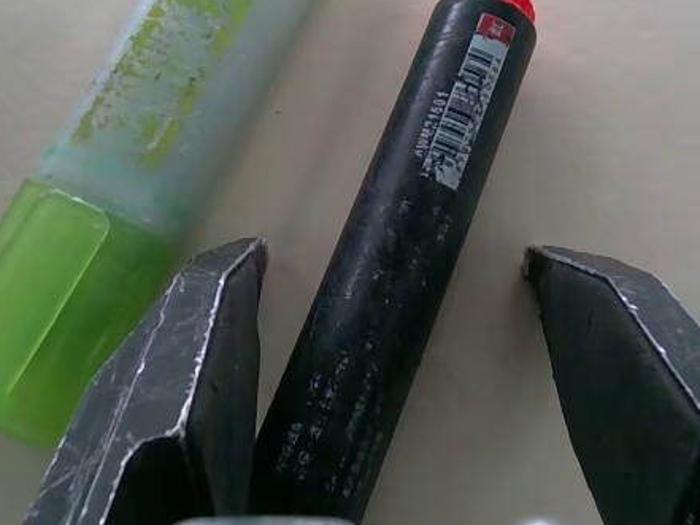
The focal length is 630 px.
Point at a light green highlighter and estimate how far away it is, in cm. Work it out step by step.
Position in the image: (76, 260)
Endpoints: (86, 97), (216, 179)
Size in pixels = √((216 − 86)² + (179 − 97)²) = 154 px
Physical size ≈ 2.3 cm
Depth = focal length × physical size ÷ size in pixels = 630 × 2.3 ÷ 154 = 9.4 cm
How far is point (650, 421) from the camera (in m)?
0.065
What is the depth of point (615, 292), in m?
0.074
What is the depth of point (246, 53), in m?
0.103
